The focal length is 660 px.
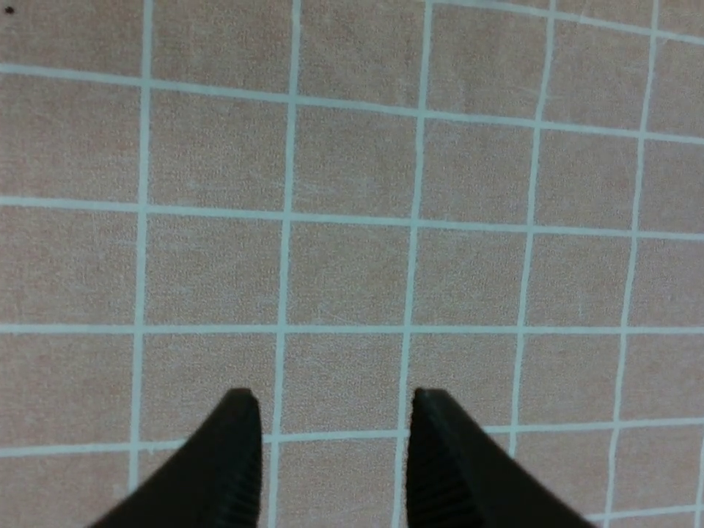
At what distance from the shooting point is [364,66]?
0.231 meters

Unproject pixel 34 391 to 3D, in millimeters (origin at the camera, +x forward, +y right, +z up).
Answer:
(205, -100, -40)

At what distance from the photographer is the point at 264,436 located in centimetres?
23.2

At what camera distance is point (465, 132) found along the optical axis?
245 mm

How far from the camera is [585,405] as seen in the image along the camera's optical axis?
27.4cm

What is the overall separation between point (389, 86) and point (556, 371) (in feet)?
0.427

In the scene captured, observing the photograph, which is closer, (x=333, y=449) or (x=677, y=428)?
(x=333, y=449)

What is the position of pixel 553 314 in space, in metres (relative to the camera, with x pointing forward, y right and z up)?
(0.264, 0.079, -0.020)

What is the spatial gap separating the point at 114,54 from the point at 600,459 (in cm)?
24.1

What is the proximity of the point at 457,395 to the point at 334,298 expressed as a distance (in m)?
0.064

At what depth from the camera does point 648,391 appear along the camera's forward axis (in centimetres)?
28.3

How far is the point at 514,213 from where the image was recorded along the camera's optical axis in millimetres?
254

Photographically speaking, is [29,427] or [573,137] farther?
[573,137]

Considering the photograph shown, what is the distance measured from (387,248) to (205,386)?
3.16 inches

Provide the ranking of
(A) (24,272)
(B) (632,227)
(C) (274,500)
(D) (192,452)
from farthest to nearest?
(B) (632,227) → (C) (274,500) → (A) (24,272) → (D) (192,452)

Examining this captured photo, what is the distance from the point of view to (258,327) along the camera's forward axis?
0.227m

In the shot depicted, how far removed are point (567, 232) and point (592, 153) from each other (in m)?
0.031

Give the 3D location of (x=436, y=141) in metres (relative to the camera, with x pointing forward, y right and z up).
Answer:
(0.242, 0.031, 0.044)

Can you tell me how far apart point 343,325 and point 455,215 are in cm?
5.8

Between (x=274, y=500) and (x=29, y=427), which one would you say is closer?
(x=29, y=427)

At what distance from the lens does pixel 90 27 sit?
0.201 m

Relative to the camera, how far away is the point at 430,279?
24.7 centimetres

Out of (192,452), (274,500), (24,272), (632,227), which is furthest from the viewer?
(632,227)
